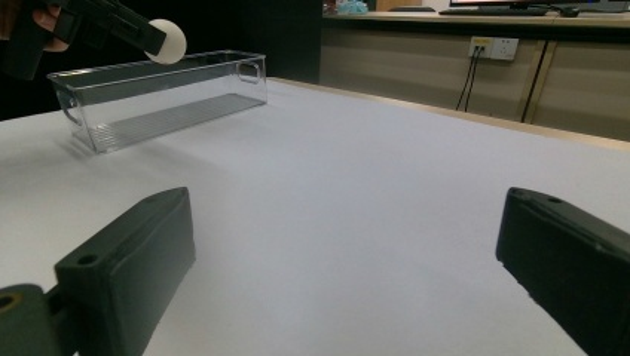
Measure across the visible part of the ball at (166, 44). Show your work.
True span: about 3.9 cm
Edge pixels: (165, 64), (169, 21)
Span in pixels = sqrt((169 - 165)^2 + (64 - 21)^2) = 43 px
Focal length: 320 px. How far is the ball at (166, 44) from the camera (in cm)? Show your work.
Depth = focal length * true span / span in pixels = 320 * 3.9 / 43 = 29.0 cm
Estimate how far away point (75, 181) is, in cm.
30.7
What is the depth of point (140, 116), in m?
0.370
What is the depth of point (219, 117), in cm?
45.4
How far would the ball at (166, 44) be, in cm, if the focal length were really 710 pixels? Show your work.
Depth = focal length * true span / span in pixels = 710 * 3.9 / 43 = 64.4 cm
